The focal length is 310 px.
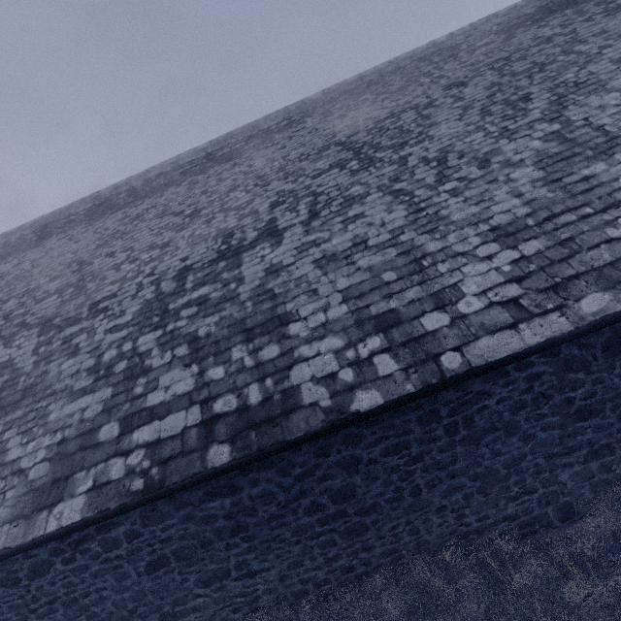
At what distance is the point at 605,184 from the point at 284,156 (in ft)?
21.1

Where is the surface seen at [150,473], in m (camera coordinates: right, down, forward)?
(-2.11, 2.17, 4.11)

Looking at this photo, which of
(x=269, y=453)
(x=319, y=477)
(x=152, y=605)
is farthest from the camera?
(x=152, y=605)

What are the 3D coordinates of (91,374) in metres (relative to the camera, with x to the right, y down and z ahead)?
(-3.85, 1.12, 5.46)

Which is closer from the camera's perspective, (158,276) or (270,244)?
(270,244)

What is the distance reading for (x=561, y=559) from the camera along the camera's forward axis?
397 cm

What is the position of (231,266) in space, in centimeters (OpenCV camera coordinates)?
(-154, -86, 604)

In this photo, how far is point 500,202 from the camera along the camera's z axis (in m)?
5.07

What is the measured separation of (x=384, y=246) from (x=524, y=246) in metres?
1.99

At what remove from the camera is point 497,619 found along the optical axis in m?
3.42

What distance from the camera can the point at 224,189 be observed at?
791 centimetres

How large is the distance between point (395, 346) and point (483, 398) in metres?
1.30

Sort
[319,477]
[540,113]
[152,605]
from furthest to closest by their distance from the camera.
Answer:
[540,113] > [152,605] > [319,477]

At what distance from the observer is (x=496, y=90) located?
6832 mm

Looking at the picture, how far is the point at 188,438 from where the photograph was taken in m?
4.27

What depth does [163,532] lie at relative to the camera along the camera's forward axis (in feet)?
14.1

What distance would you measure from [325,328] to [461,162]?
4177 millimetres

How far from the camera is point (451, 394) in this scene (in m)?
4.03

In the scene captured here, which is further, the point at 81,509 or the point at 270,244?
the point at 270,244

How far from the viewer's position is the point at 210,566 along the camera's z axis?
4.42m

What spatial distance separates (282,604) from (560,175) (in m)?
7.86

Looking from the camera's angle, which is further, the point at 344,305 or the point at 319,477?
the point at 344,305

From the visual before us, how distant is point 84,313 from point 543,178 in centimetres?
902
